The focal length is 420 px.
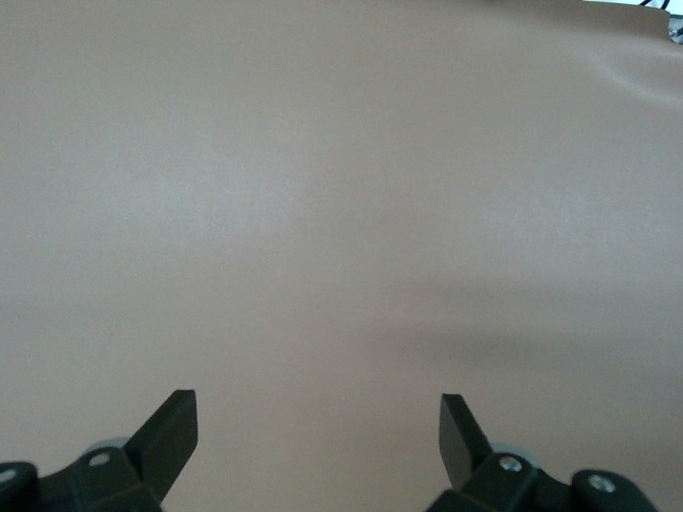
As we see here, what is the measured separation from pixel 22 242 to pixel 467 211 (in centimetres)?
64.8

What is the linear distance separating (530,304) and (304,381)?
0.353 m

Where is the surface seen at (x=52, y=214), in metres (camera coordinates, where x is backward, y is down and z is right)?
(-0.594, -0.066, -0.423)

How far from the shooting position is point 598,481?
0.096 meters

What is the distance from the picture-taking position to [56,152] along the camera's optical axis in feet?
1.931

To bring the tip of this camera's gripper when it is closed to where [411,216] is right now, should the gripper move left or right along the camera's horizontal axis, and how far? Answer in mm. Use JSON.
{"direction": "right", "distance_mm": 106}

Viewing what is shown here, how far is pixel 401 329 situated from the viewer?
60.8 centimetres

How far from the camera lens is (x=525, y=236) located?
0.601 metres

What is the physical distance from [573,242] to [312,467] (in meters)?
0.512

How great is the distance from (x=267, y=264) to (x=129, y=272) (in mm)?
202

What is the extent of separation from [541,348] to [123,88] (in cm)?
71.5

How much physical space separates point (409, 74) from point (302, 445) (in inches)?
22.25

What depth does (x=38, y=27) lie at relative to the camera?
57.7 centimetres

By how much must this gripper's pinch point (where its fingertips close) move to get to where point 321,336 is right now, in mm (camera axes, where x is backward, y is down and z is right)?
(-444, 49, -24)

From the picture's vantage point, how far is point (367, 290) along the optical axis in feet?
1.984

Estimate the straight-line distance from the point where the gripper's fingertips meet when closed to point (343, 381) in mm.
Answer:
463

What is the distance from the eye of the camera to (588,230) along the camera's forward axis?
0.600m

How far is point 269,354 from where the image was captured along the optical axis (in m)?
0.609

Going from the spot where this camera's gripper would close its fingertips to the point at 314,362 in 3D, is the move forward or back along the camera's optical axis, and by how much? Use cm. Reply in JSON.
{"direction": "forward", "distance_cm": 44.6}

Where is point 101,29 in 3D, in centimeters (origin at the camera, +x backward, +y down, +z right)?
(-57.8, -32.6, -34.2)

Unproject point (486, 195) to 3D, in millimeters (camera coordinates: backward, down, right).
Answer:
(-597, -94, 204)

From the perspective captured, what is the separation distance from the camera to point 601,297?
1.989ft
